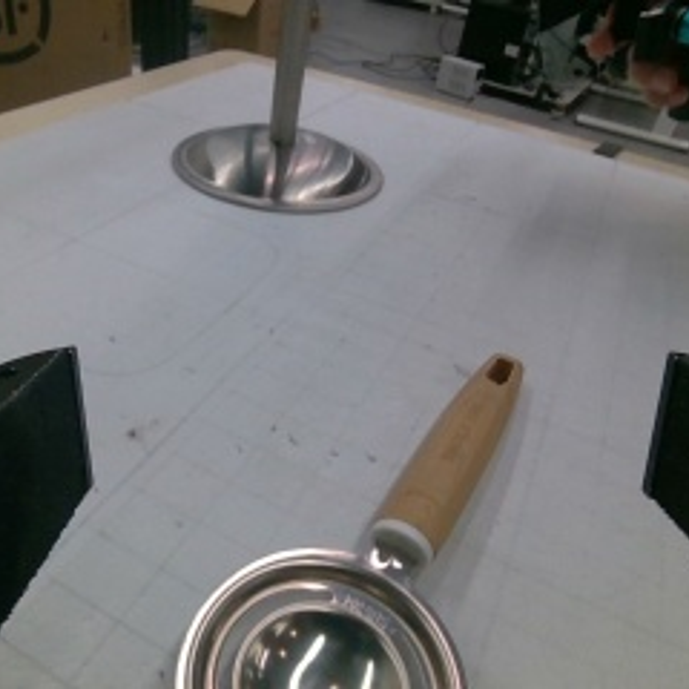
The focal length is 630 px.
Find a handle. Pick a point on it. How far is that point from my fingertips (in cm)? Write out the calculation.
Where the fingertips would meet: pixel (357, 386), depth ~ 11.4 cm
Handle: pixel (440, 475), depth ~ 20.8 cm
Forward = object depth - fingertip depth = 20.8 - 11.4 = 9.4 cm
Right of the fingertips ~ 3.6 cm
Down from the fingertips ~ 3.6 cm
Straight-line distance = sqrt(forward**2 + right**2 + down**2) = sqrt(9.4**2 + 3.6**2 + 3.6**2) = 10.7 cm
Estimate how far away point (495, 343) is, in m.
0.31
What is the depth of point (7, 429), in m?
0.07
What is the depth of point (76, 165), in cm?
40.6
